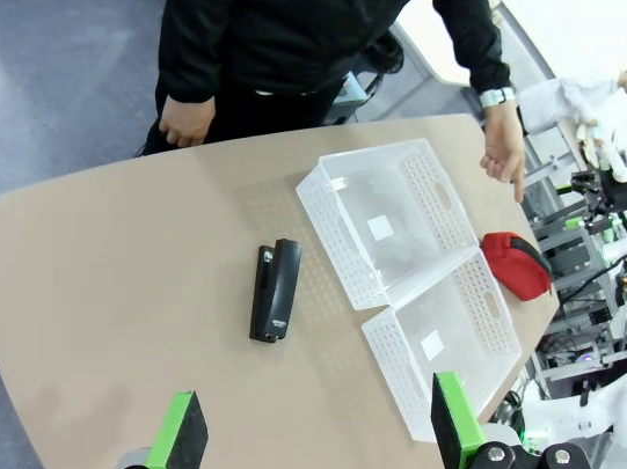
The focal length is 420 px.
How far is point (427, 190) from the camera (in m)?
0.710
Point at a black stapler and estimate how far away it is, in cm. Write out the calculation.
Pixel: (278, 262)
Edges: (268, 342), (281, 239)
Apparent span = √((281 − 268)² + (342 − 239)²) = 104 px
Actual span ≈ 11.8 cm
Depth = focal length × actual span / apparent span = 420 × 11.8 / 104 = 47.7 cm
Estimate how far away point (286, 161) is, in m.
0.593
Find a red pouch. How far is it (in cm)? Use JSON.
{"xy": [520, 268], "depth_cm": 78.6}
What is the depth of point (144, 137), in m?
1.500
